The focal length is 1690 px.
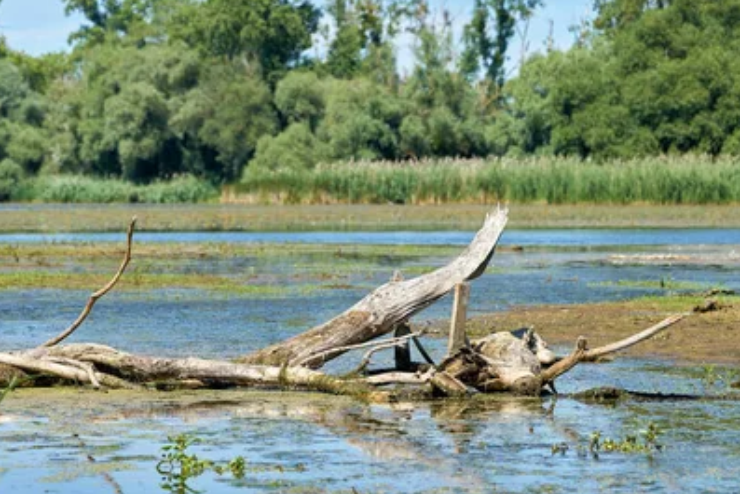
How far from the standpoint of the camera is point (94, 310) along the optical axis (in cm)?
2175

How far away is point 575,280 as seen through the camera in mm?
26726

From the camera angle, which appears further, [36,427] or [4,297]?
[4,297]

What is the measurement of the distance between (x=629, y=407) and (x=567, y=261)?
19.2 metres

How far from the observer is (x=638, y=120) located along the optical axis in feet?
247

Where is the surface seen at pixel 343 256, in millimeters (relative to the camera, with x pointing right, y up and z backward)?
(-516, -184, -33325)

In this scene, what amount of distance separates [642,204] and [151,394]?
4809 cm

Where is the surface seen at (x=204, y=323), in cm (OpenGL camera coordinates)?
(-194, -90, -1975)

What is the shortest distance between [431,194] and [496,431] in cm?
5380

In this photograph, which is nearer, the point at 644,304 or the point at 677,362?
the point at 677,362

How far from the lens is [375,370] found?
14699mm

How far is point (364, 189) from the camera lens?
67.5m

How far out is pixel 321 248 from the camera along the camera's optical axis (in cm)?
3637

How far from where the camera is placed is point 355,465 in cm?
1030

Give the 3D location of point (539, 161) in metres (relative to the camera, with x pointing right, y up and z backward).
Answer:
(6.62, 3.35, -66.10)

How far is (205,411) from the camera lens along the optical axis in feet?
41.4

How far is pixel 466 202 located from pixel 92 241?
1007 inches

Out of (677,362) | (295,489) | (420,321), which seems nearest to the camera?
(295,489)

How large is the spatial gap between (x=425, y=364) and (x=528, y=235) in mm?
29062

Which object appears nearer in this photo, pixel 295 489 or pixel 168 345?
pixel 295 489

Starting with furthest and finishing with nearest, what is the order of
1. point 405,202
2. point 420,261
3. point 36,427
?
1. point 405,202
2. point 420,261
3. point 36,427

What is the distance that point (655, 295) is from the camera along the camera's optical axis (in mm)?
22841

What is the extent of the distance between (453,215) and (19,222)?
14.6m
